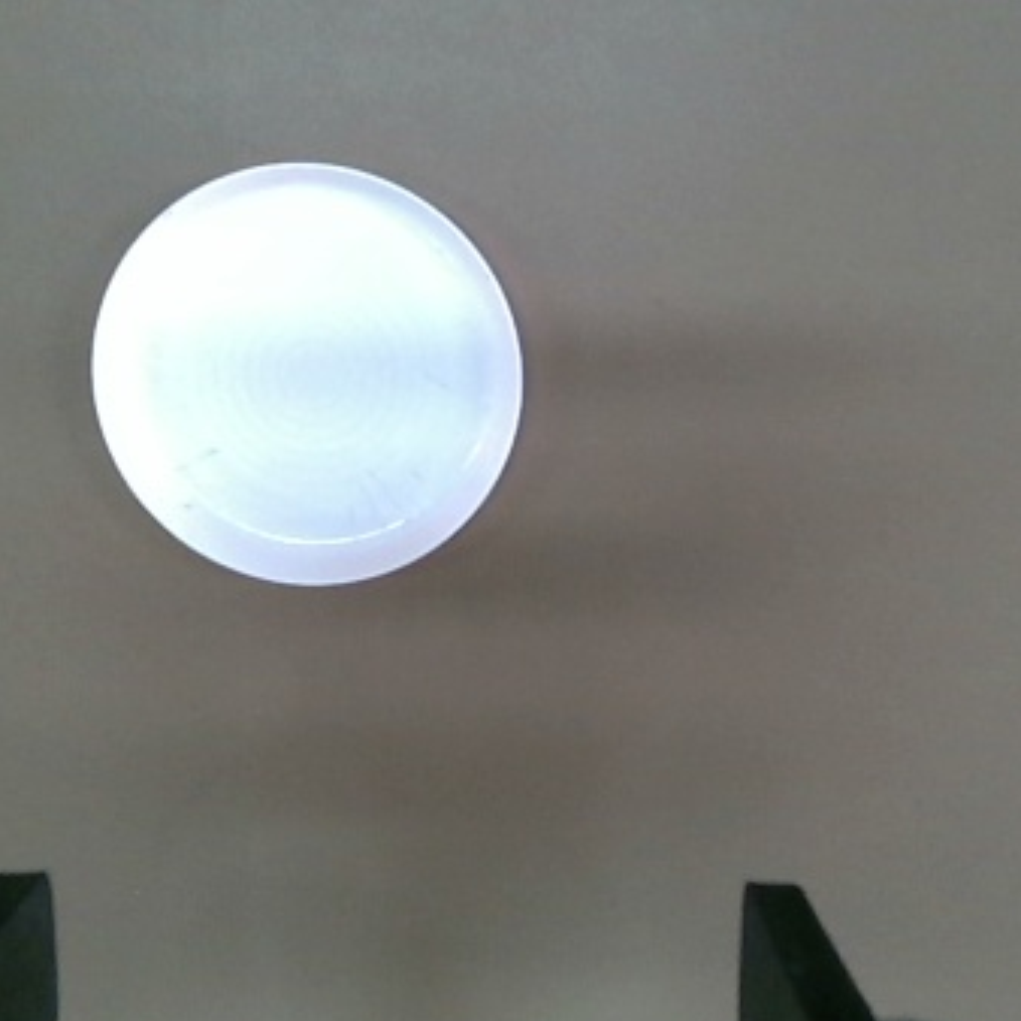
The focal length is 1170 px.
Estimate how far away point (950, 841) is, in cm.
59.2
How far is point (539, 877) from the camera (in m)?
0.593
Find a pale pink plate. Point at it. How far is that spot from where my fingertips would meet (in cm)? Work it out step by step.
Where the fingertips would meet: pixel (407, 910), depth ≈ 16.4 cm
Pale pink plate: pixel (309, 373), depth ≈ 52.0 cm
Forward = object depth - fingertip depth = 52.0 - 16.4 = 35.6 cm
Right of the fingertips ≈ -6.7 cm
Down from the fingertips ≈ -10.9 cm
Total distance = √(forward² + right² + down²) = √(35.6² + (-6.7)² + (-10.9)²) = 37.8 cm
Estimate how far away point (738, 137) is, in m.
0.497
